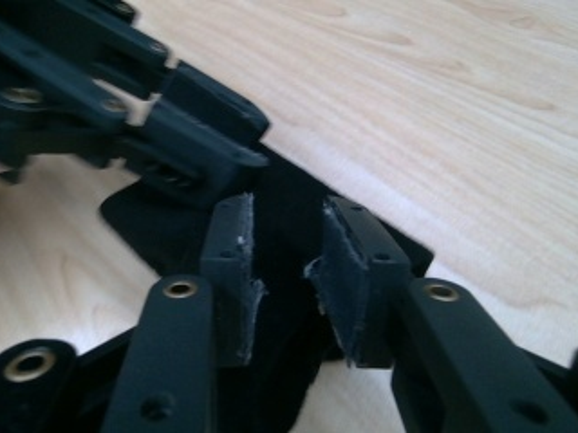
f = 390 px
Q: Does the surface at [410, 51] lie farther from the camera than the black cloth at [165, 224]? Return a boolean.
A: True
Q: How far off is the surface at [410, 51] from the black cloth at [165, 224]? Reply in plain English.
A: It's about 18.6 cm.
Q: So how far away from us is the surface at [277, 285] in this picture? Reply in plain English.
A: Roughly 11.2 cm.
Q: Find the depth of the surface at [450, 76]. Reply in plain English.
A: Somewhere near 22.3 cm.
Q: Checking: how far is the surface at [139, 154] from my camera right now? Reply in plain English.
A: That's 9.5 cm.
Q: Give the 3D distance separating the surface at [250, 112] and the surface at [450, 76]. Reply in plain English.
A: Around 14.2 cm.
